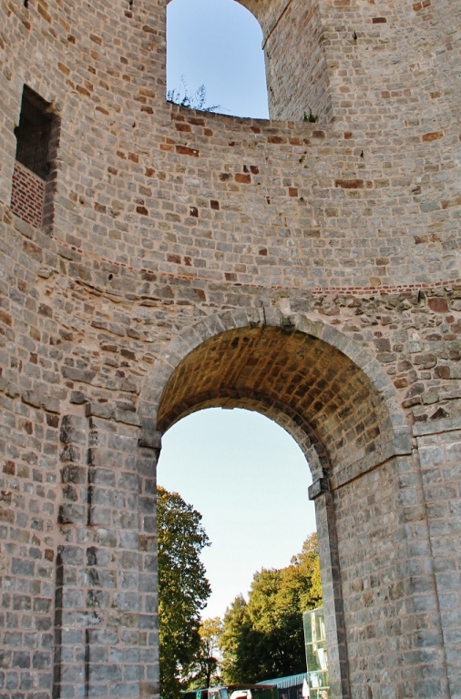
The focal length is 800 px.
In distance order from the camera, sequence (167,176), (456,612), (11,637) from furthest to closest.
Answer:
1. (167,176)
2. (456,612)
3. (11,637)

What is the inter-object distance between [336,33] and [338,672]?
31.1ft

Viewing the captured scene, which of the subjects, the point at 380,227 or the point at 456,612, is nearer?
the point at 456,612

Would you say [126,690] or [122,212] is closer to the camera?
[126,690]

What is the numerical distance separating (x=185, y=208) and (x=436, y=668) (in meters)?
6.31

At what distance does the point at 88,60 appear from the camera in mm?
10627

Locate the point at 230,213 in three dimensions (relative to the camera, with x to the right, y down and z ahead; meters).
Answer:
(-0.01, -1.86, 10.88)

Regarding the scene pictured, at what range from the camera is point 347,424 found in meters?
11.1

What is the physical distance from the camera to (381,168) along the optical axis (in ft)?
37.7

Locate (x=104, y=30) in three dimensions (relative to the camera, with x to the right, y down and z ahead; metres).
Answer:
(-1.77, -4.48, 11.04)

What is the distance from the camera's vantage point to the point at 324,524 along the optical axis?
11745 mm

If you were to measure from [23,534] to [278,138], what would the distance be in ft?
21.9

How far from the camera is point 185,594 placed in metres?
28.1

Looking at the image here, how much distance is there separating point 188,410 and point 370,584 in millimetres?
3500

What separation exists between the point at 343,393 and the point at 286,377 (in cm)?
97

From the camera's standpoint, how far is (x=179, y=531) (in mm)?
28125

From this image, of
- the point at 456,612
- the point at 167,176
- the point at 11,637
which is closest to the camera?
the point at 11,637

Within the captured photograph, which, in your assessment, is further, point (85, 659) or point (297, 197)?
point (297, 197)

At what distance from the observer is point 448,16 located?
39.7ft

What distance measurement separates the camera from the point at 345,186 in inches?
448

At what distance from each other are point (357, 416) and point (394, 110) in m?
4.70

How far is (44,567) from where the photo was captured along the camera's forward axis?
791cm

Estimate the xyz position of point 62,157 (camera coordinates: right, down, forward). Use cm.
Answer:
(-206, -236, 976)
